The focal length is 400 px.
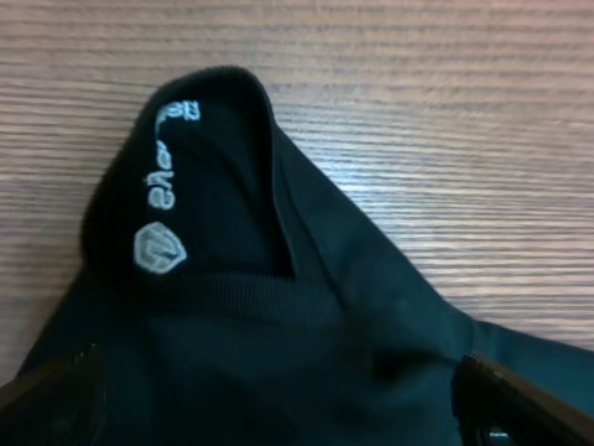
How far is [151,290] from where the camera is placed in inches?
5.68

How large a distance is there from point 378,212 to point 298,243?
1.48 inches

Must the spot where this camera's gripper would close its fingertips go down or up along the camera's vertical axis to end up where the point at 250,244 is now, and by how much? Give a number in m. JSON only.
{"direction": "up", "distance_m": 0.026}

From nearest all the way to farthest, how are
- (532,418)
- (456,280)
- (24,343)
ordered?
(532,418), (24,343), (456,280)

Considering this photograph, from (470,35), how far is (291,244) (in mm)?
123

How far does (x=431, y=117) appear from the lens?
0.174 metres

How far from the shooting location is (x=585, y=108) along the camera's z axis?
0.624ft

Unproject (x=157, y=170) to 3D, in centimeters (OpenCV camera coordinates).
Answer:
(-5.1, -1.9, 14.5)

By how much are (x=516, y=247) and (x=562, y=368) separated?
2.27 inches

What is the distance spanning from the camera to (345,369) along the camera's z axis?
0.159 m

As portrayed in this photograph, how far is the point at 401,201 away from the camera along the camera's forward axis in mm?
171

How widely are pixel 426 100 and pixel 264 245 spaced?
94 millimetres

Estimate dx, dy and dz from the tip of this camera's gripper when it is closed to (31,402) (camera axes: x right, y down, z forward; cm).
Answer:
(-4.1, -0.3, -2.8)

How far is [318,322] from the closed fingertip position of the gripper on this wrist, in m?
0.063

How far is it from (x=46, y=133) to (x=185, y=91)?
0.053 metres

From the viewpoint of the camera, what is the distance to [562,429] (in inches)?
2.45

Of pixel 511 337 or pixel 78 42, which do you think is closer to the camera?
pixel 78 42

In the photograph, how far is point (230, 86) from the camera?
0.148 metres

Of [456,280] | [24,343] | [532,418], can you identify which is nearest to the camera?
[532,418]

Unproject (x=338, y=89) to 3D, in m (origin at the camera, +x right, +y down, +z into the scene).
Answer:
(0.017, -0.055, 0.166)

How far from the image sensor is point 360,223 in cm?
16.4

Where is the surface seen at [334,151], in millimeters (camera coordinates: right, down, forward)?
(15, -29, 166)

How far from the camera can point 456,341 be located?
16.8 centimetres

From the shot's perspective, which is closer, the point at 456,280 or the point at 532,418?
the point at 532,418

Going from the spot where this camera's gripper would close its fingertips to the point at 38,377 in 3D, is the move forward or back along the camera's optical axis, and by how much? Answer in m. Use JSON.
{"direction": "back", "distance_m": 0.024}

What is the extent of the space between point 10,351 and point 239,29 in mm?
149

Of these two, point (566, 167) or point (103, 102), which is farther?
point (566, 167)
